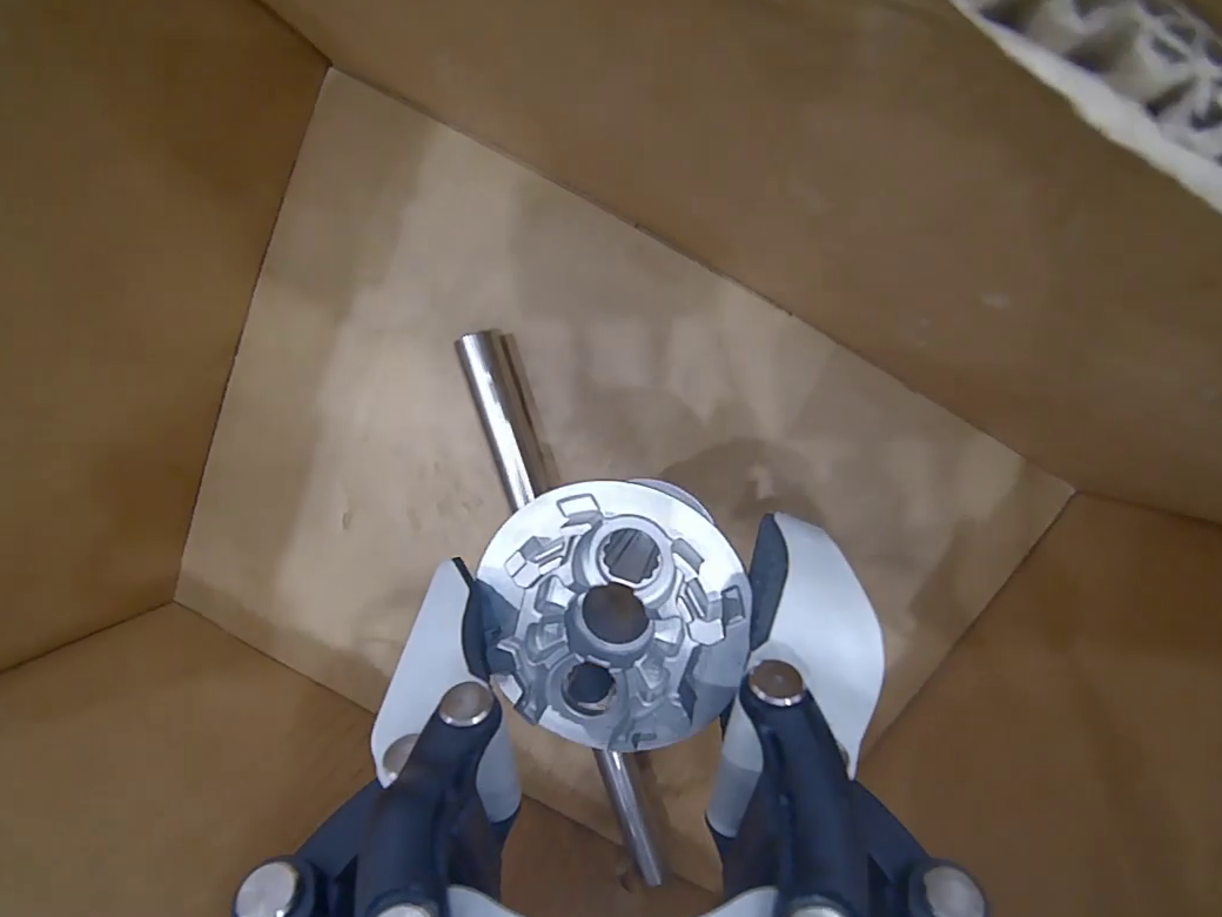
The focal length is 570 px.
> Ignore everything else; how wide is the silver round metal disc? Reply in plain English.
The width across the silver round metal disc works out to 1.8 inches.
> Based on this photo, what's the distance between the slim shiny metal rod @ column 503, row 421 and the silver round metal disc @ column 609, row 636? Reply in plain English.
The direct distance between the slim shiny metal rod and the silver round metal disc works out to 4.3 inches.
